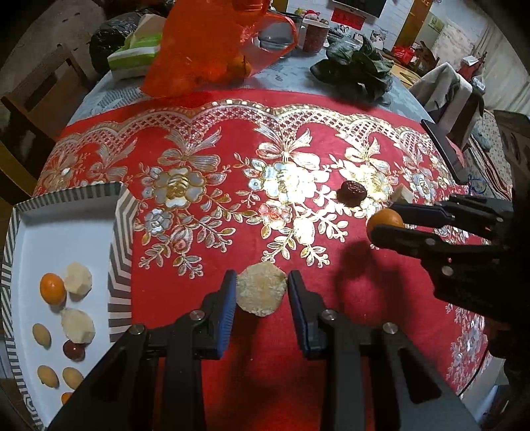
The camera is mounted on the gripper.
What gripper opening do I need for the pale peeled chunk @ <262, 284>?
Around 2.8 cm across.

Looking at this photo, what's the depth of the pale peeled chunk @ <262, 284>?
Maybe 11.2 cm.

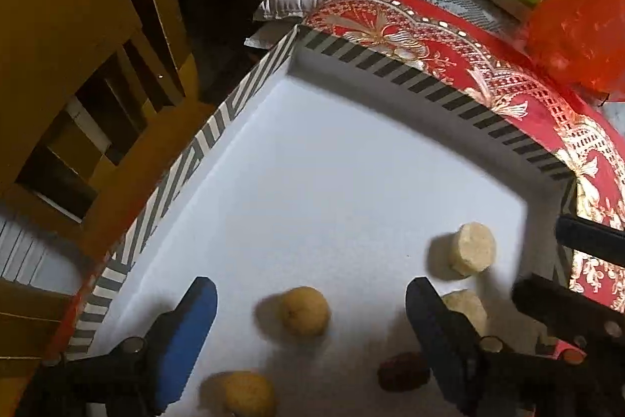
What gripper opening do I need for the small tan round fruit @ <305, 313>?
Around 2.4 cm across.

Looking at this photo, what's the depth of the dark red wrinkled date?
Maybe 12.8 cm.

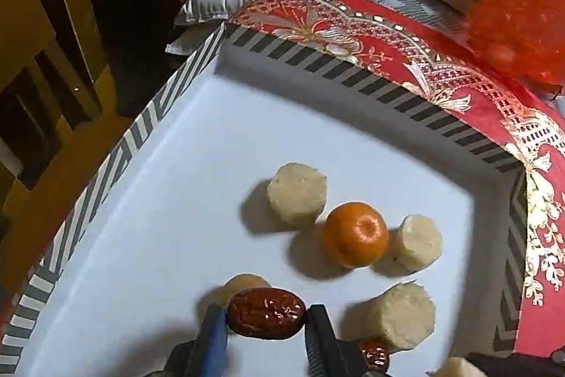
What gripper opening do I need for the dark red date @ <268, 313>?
Around 1.8 cm across.

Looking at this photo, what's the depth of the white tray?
Maybe 17.6 cm.

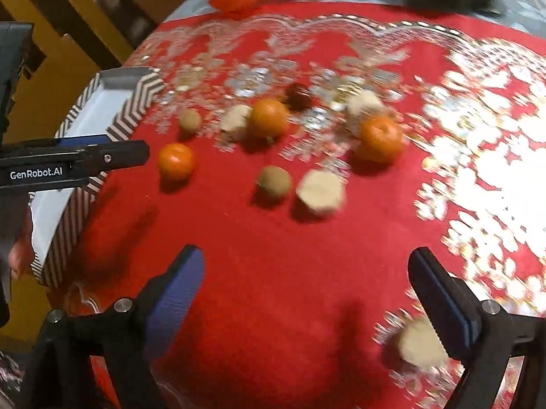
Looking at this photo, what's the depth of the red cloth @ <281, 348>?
Maybe 15.3 cm.

